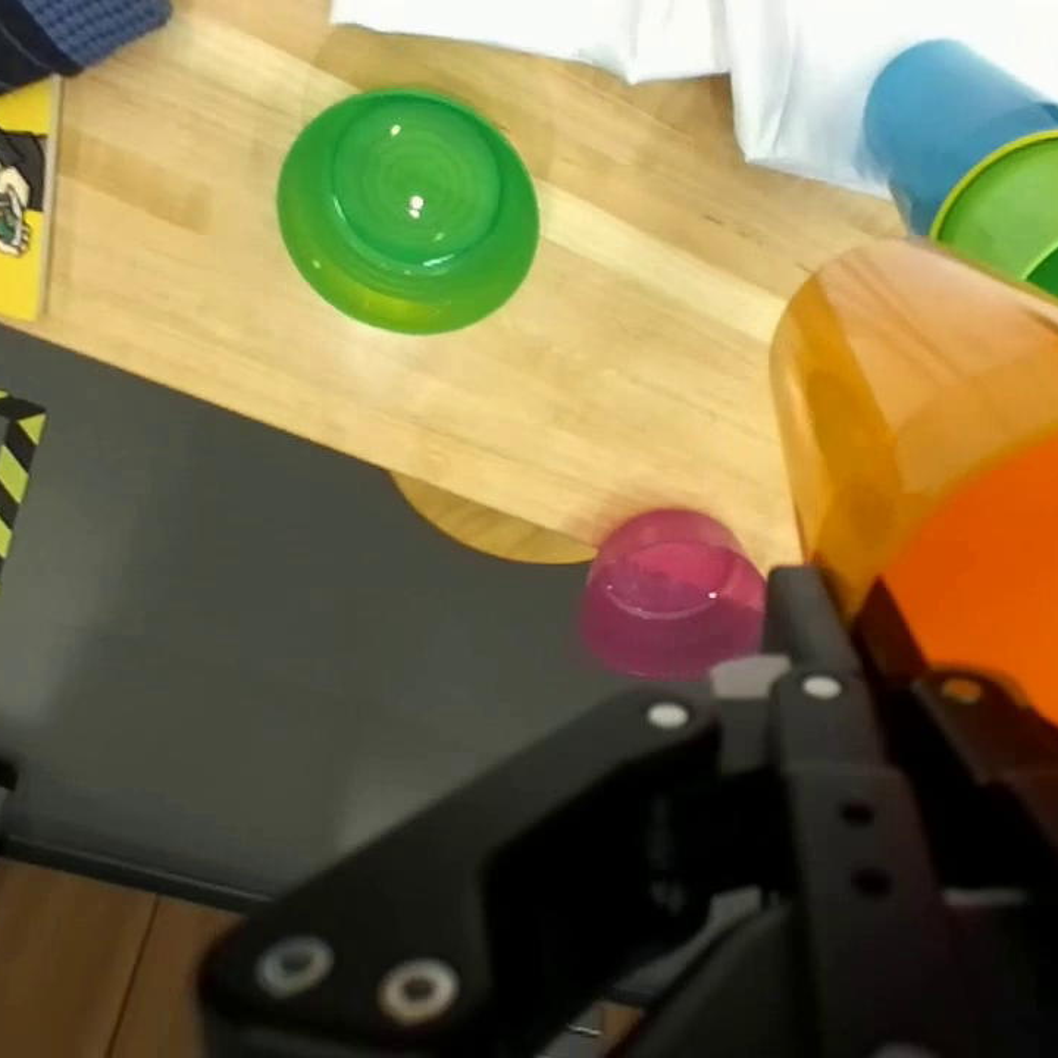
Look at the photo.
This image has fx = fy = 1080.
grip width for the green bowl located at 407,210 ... 118 millimeters.
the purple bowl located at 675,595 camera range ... 701 millimeters.
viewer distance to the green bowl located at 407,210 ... 532 millimeters.
